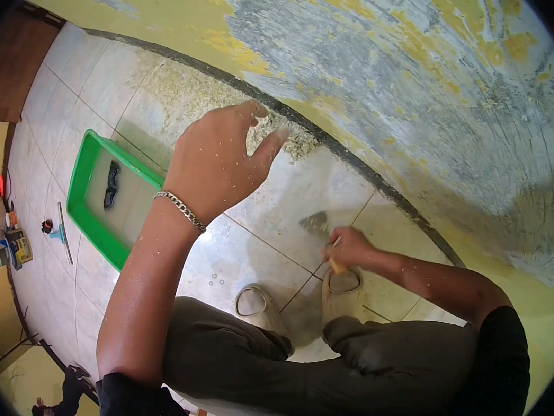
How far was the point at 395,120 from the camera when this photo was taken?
7.65 inches

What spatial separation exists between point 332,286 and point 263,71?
509 mm

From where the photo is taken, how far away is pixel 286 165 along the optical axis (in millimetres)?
531

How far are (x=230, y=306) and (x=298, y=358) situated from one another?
0.286 m

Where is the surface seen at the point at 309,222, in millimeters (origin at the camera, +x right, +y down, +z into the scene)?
(81, 36, 524)

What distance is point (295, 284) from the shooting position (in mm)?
575

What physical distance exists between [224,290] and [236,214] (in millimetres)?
231

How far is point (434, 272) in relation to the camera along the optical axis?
25.9 centimetres

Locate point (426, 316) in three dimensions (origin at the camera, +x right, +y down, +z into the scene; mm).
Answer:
(544, 389, 555)

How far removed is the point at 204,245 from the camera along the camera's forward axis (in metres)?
0.576

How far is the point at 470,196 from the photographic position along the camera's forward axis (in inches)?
7.17

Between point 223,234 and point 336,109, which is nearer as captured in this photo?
point 336,109

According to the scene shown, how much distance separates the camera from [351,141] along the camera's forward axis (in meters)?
0.373

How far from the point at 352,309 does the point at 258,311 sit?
0.829ft

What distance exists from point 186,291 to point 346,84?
0.676 meters

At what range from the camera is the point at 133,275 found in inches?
5.56

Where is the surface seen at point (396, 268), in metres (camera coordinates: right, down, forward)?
(0.202, 0.100, 0.308)

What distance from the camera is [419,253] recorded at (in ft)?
1.775

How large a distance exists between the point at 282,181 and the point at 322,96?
0.940 ft
